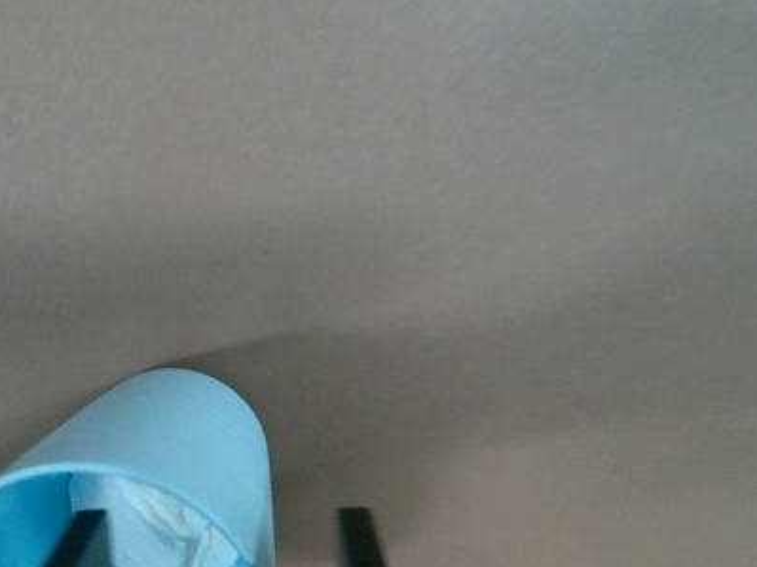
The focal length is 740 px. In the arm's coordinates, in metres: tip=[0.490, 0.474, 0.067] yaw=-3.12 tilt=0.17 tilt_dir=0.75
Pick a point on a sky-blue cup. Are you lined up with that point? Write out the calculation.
Sky-blue cup: pixel (177, 431)
Spot straight below the gripper: (252, 448)
Gap right in the image ≈ -0.013 m
Gap up in the image ≈ 0.021 m
Image right, in the arm's axes = (cos(yaw), sin(yaw)) = (cos(-3.12), sin(-3.12)) = (-1.000, -0.022)
Image up, in the arm's axes = (-sin(yaw), cos(yaw)) = (0.022, -1.000)
Move = gap right × image right + gap up × image up = -0.013 × (-1.000, -0.022) + 0.021 × (0.022, -1.000) = (0.013, -0.021) m
Target = tip + move = (0.490, 0.474) + (0.013, -0.021) = (0.503, 0.453) m
Distance to move = √(0.013² + (-0.021)²) = 0.025 m
Lined up (within 0.02 m)? 0.025 ≥ 0.02, so no
